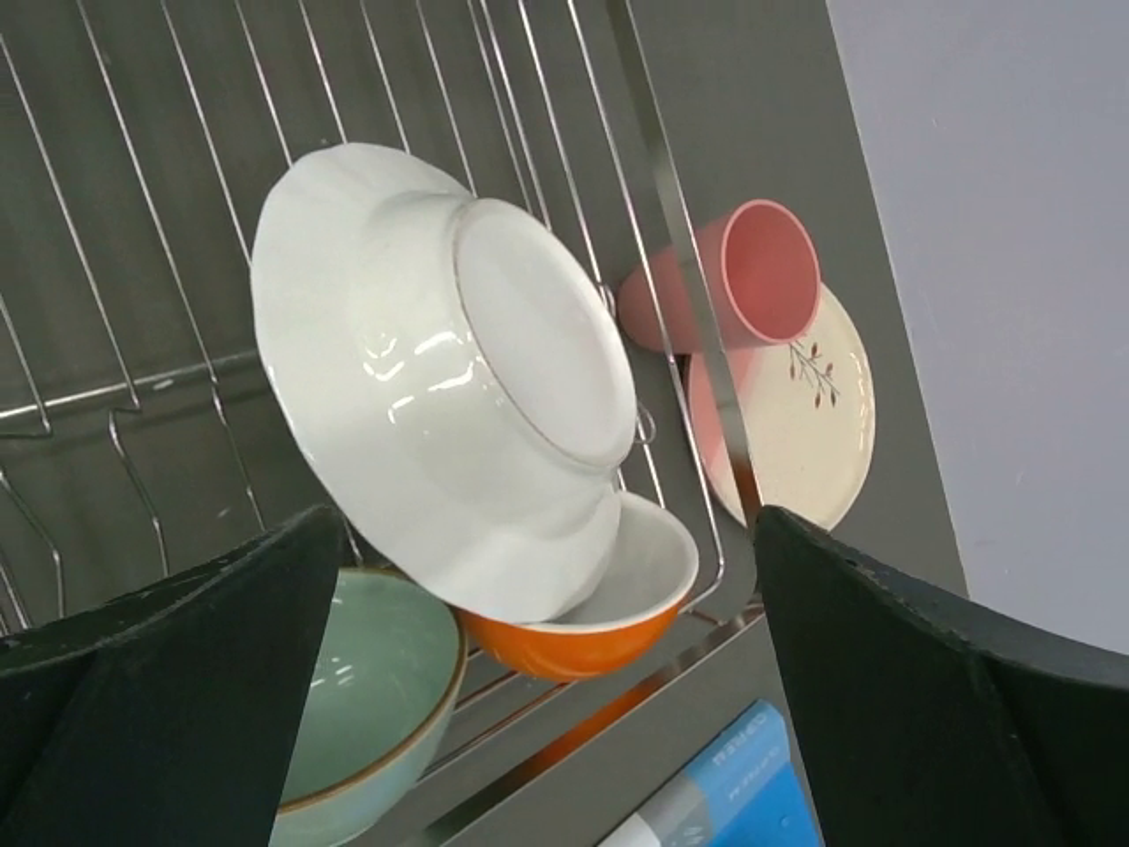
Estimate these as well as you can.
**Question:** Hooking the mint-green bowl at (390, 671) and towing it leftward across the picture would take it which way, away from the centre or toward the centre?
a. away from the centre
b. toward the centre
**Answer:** a

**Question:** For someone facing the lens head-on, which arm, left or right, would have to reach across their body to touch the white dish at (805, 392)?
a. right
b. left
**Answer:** a

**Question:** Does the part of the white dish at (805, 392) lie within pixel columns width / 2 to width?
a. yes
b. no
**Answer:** a

